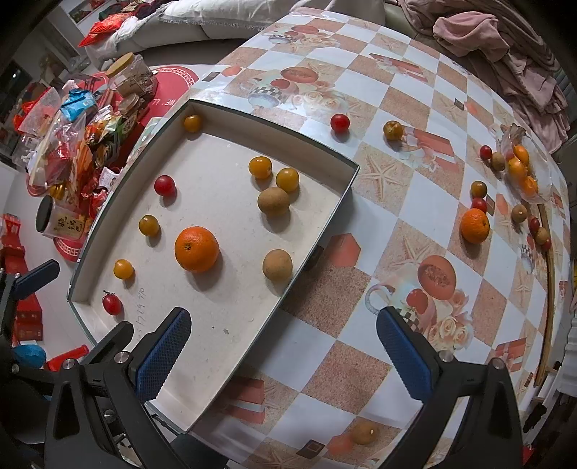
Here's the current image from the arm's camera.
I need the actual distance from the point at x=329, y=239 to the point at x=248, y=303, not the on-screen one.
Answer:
9.2 cm.
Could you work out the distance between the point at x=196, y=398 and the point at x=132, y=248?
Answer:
17.4 cm.
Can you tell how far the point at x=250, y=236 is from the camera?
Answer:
19.8 cm.
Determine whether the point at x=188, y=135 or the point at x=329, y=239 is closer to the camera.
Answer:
The point at x=329, y=239.
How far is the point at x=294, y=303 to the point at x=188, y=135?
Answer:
22.8 cm.
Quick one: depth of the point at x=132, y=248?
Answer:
20.6 cm.
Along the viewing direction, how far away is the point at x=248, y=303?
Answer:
18.7 cm.
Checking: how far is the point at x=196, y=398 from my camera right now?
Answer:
17.3 cm.
